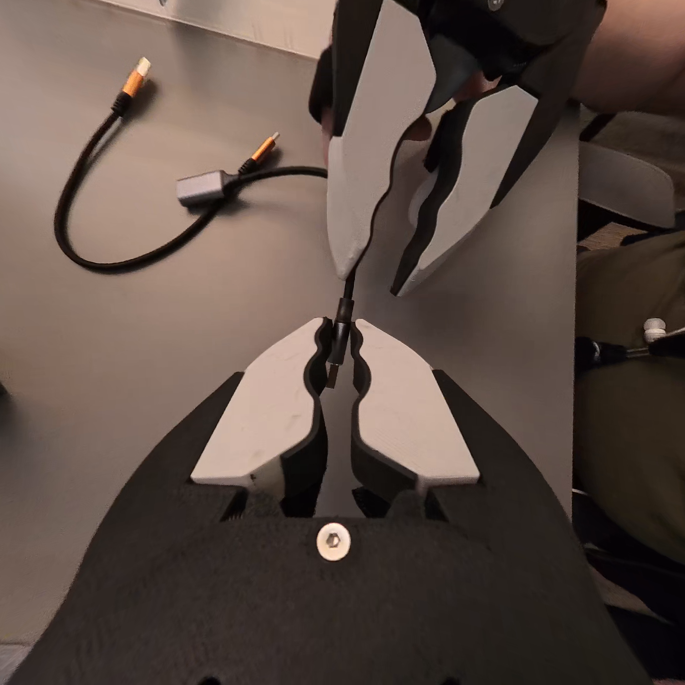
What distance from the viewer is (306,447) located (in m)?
0.070

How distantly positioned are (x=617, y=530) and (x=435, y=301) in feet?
1.255

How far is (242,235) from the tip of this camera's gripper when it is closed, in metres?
0.107

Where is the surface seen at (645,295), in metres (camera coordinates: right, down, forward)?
(0.267, -0.041, 0.253)

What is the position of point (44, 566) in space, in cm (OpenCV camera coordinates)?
(-15.9, 11.9, 15.3)

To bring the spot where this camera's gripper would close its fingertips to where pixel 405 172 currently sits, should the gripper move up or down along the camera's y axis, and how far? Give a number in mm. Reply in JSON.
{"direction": "up", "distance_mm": 120}

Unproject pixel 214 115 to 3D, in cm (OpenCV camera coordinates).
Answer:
(-9.3, -16.5, 20.9)

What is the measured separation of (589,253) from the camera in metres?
0.354

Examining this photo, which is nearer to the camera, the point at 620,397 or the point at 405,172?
the point at 405,172

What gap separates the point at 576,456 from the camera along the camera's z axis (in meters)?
0.291

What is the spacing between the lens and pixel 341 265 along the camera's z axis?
5.14 inches

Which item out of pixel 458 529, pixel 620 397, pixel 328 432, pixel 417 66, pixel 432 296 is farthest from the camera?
pixel 620 397

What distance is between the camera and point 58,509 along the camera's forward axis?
15.8 cm

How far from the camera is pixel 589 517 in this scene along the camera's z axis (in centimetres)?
33.2

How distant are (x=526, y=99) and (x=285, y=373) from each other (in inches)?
5.49

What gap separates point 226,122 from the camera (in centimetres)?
20.9

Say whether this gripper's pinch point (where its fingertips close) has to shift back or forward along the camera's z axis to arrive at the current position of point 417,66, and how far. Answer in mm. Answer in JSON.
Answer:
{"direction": "back", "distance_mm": 44}

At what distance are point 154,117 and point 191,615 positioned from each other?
0.280 meters

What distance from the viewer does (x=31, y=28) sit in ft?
0.671

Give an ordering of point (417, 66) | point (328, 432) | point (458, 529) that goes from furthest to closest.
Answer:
point (328, 432) > point (417, 66) > point (458, 529)

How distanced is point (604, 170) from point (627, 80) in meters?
0.174

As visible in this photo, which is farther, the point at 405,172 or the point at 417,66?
the point at 405,172

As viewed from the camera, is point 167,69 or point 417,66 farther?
point 167,69

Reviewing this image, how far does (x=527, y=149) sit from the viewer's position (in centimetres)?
12.0

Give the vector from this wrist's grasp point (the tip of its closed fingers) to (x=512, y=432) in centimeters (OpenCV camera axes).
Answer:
(11.5, 7.1, 5.1)

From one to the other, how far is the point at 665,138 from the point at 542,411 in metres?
1.812

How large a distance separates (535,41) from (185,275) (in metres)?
0.201
